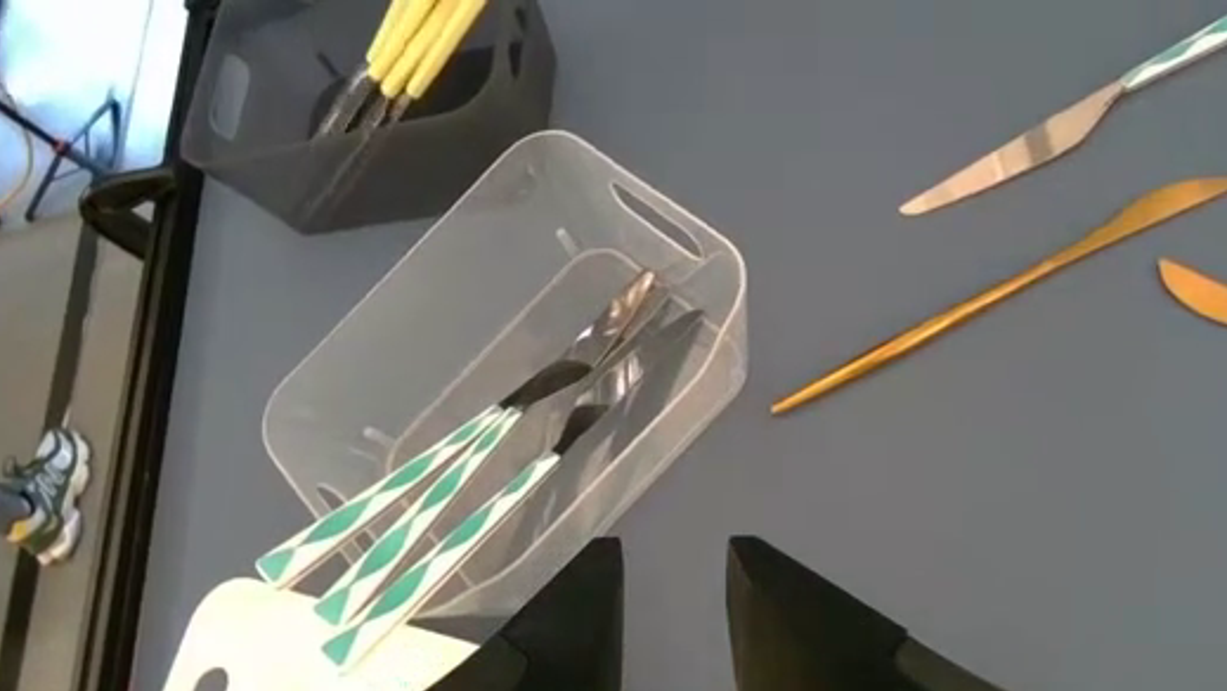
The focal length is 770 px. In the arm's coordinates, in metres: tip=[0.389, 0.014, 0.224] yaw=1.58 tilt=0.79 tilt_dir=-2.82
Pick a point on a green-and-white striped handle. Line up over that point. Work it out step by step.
Green-and-white striped handle: at (417, 583)
Spot straight below the gripper: (798, 688)
Offset right in the image ≈ -0.128 m
Offset up in the image ≈ 0.034 m
Image right, in the arm's axes = (cos(yaw), sin(yaw)) = (cos(1.58), sin(1.58)) = (-0.009, 1.000)
Image up, in the arm's axes = (-sin(yaw), cos(yaw)) = (-1.000, -0.009)
Move = offset right · image right + offset up · image up = -0.128 · (-0.009, 1.000) + 0.034 · (-1.000, -0.009) = (-0.033, -0.128) m
Target = tip + move = (0.389, 0.014) + (-0.033, -0.128) = (0.356, -0.114) m
Length of the move = √((-0.033)² + (-0.128)²) = 0.132 m
Lined up already (within 0.02 m)? 0.132 ≥ 0.02, so no
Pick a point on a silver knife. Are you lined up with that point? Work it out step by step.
Silver knife: at (1069, 126)
Spot straight below the gripper: (798, 688)
Offset right in the image ≈ 0.149 m
Offset up in the image ≈ 0.241 m
Image right, in the arm's axes = (cos(yaw), sin(yaw)) = (cos(1.58), sin(1.58)) = (-0.009, 1.000)
Image up, in the arm's axes = (-sin(yaw), cos(yaw)) = (-1.000, -0.009)
Move = offset right · image right + offset up · image up = 0.149 · (-0.009, 1.000) + 0.241 · (-1.000, -0.009) = (-0.242, 0.147) m
Target = tip + move = (0.389, 0.014) + (-0.242, 0.147) = (0.147, 0.161) m
Length of the move = √((-0.242)² + 0.147²) = 0.283 m
Lined up (within 0.02 m)? 0.283 ≥ 0.02, so no
